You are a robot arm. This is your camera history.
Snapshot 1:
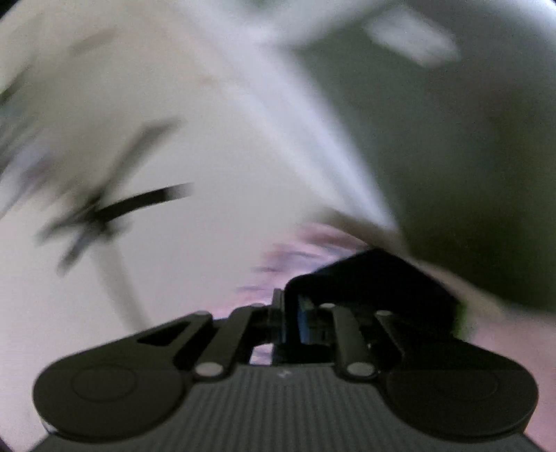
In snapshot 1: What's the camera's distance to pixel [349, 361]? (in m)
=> 0.060 metres
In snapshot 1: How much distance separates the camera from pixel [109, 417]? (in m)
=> 0.035 metres
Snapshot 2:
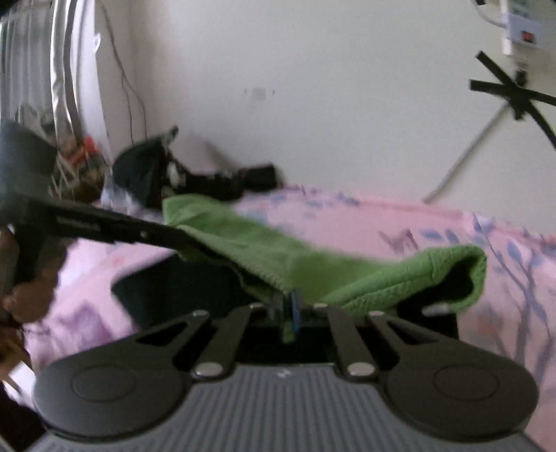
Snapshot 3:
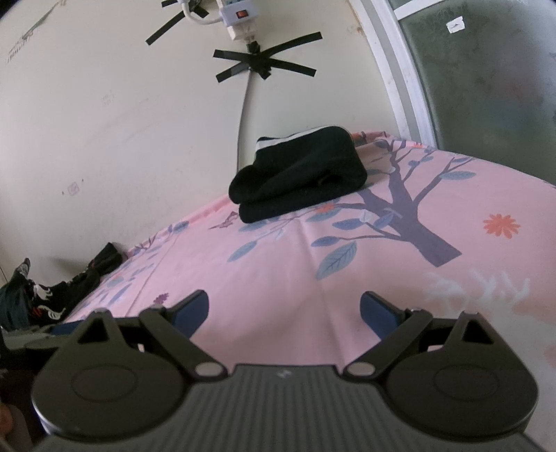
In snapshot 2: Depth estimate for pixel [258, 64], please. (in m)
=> 0.531 metres
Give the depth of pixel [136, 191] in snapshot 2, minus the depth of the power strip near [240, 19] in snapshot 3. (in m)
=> 0.152 metres
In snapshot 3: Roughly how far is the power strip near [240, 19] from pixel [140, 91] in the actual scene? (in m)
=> 0.298 metres
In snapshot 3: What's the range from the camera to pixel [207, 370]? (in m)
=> 0.056 metres
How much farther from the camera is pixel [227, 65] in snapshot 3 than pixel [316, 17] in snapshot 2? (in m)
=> 0.122 metres
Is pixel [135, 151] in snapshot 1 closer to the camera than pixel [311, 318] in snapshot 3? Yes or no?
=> no
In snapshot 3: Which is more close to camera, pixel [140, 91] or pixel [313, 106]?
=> pixel [140, 91]
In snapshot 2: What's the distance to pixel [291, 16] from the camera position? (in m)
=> 0.424 metres
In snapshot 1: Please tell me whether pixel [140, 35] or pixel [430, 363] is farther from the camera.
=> pixel [140, 35]
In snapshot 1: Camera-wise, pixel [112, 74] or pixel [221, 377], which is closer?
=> pixel [221, 377]
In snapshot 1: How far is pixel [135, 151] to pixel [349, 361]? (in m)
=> 0.473 metres
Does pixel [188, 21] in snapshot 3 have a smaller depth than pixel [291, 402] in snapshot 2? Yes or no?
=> no
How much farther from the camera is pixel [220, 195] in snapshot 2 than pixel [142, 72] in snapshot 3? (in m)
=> 0.220 metres
